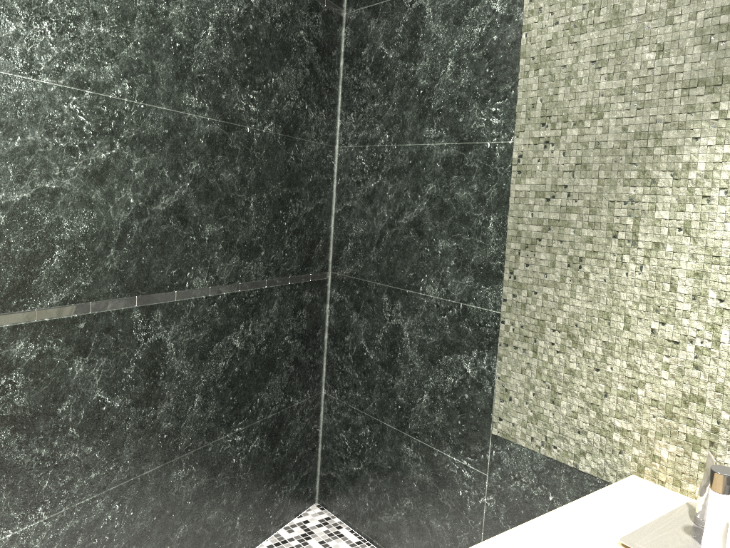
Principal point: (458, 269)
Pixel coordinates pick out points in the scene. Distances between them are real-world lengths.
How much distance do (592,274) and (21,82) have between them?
149cm

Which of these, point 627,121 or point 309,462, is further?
point 309,462

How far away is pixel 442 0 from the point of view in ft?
7.26

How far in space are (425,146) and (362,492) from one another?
1451 millimetres

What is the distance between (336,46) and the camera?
8.65 feet

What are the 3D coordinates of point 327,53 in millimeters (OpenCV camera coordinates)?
(-540, -894, 2577)

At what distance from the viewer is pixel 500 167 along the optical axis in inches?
79.4

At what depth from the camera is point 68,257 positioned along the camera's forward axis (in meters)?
1.59

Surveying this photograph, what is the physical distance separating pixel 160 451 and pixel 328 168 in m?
1.29

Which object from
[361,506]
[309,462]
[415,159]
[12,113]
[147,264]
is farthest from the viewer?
[309,462]

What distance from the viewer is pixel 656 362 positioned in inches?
63.9

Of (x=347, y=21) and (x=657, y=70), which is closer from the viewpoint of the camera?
(x=657, y=70)

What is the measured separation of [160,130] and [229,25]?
47 centimetres

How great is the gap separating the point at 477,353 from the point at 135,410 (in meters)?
1.06

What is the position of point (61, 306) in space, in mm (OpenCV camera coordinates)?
(-1011, 94, 1587)

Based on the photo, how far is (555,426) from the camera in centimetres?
186

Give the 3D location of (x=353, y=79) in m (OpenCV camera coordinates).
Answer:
(-0.44, -0.80, 2.62)

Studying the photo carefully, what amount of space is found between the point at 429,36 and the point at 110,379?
60.5 inches

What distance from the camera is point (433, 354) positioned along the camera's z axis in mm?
2268

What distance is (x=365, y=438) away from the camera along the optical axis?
8.50ft

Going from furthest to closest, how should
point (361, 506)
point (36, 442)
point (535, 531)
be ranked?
point (361, 506) > point (36, 442) > point (535, 531)

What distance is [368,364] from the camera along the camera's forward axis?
8.42ft

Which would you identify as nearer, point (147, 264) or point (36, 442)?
point (36, 442)
